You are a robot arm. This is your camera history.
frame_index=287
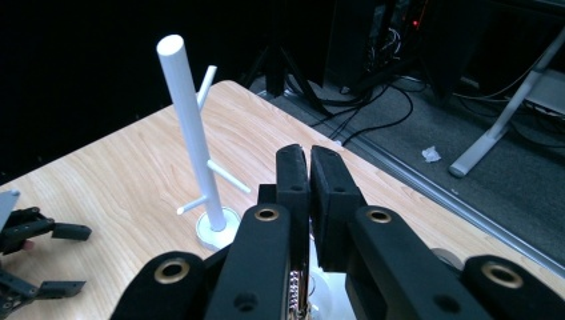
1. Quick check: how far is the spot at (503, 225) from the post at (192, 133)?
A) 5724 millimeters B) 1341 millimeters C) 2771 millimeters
B) 1341 millimeters
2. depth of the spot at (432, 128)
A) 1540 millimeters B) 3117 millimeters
A) 1540 millimeters
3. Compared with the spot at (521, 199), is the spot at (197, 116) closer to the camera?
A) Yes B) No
A) Yes
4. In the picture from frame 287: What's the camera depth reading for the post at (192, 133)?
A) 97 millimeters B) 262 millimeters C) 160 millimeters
B) 262 millimeters
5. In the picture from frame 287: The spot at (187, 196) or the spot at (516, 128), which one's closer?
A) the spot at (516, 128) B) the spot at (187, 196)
B) the spot at (187, 196)
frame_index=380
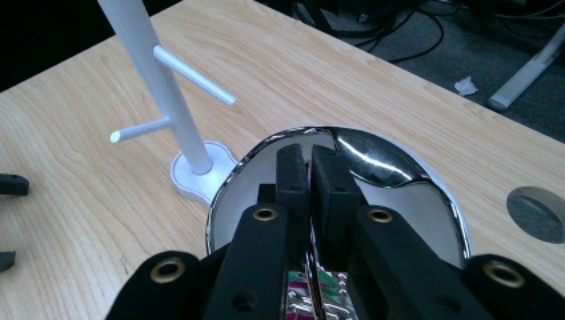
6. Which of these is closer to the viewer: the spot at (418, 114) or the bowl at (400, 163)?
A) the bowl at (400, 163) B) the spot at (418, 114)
A) the bowl at (400, 163)
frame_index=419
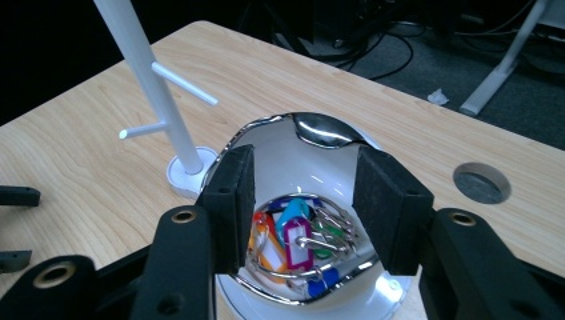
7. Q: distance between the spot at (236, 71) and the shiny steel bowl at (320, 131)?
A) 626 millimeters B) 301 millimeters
B) 301 millimeters
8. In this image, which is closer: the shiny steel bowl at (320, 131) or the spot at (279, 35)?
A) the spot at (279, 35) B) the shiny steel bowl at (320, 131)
B) the shiny steel bowl at (320, 131)
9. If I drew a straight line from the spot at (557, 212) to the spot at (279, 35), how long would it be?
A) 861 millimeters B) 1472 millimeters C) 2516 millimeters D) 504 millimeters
B) 1472 millimeters
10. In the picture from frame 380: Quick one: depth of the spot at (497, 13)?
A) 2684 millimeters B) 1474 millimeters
B) 1474 millimeters
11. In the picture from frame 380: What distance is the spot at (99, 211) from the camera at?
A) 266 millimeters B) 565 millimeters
A) 266 millimeters
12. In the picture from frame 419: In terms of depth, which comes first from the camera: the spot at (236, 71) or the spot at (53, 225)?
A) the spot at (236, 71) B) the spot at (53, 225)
B) the spot at (53, 225)
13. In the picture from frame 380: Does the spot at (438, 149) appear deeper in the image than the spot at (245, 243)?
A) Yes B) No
A) Yes
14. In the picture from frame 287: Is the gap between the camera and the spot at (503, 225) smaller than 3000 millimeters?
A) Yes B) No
A) Yes
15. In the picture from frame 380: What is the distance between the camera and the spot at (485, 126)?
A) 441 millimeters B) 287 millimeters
B) 287 millimeters
